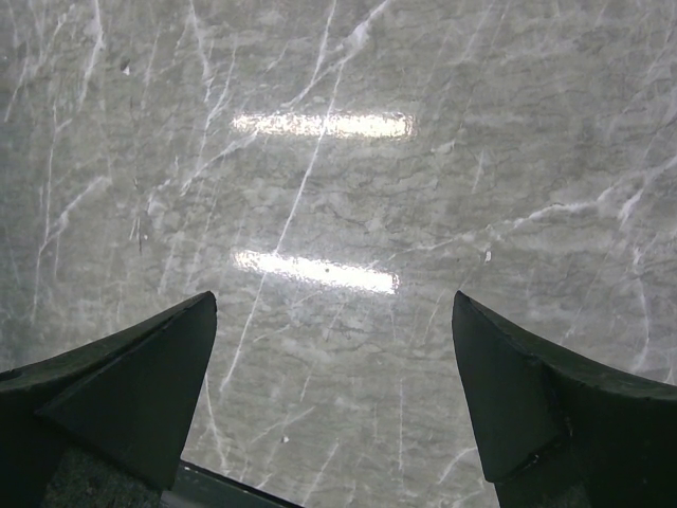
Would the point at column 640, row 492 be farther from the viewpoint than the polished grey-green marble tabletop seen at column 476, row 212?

no

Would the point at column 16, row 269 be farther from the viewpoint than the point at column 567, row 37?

yes

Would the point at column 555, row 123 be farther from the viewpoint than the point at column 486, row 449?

yes

